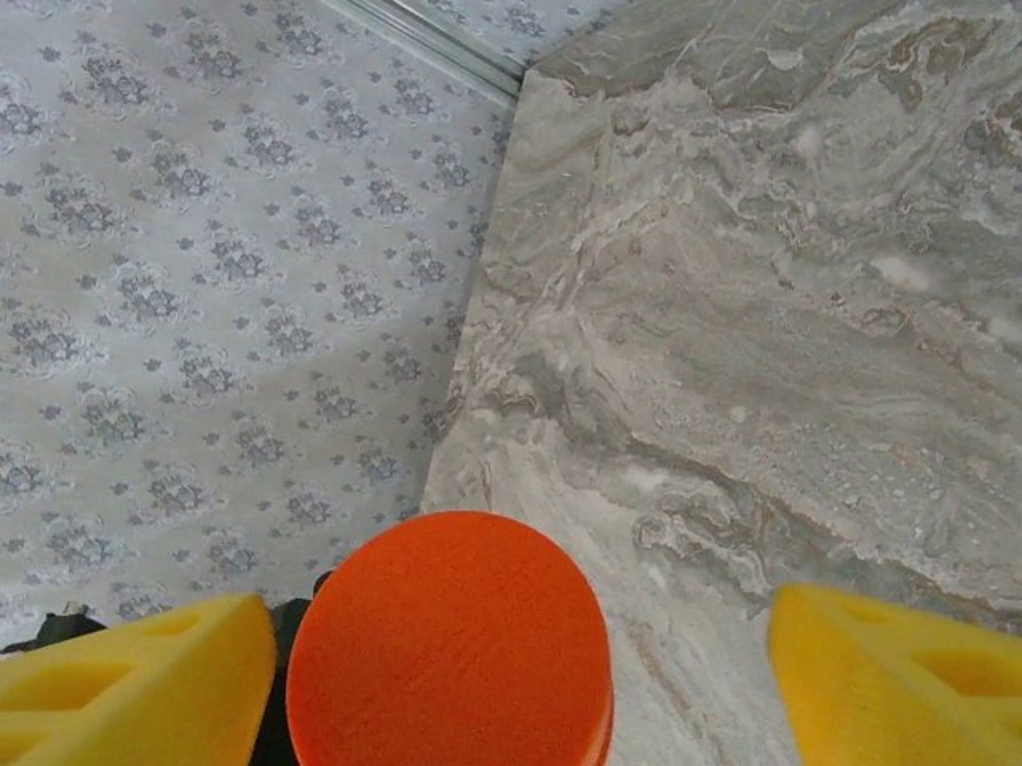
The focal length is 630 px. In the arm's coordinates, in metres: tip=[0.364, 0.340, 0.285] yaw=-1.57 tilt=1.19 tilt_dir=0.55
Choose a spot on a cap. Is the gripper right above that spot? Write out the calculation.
Cap: at (451, 639)
Spot straight below the gripper: (540, 621)
Offset right in the picture ~ -0.009 m
Offset up in the picture ~ -0.003 m
Picture right, in the arm's axes = (cos(yaw), sin(yaw)) = (cos(-1.57), sin(-1.57)) = (0.001, -1.000)
Picture up, in the arm's axes = (-sin(yaw), cos(yaw)) = (1.000, 0.001)
Move = offset right * picture right + offset up * picture up = -0.009 * (0.001, -1.000) + (-0.003) * (1.000, 0.001) = (-0.003, 0.009) m
New position = tip + move = (0.364, 0.340) + (-0.003, 0.009) = (0.361, 0.349) m
Length of the move = sqrt((-0.003)**2 + 0.009**2) = 0.009 m
Lined up (within 0.02 m)? 0.009 < 0.02, so yes
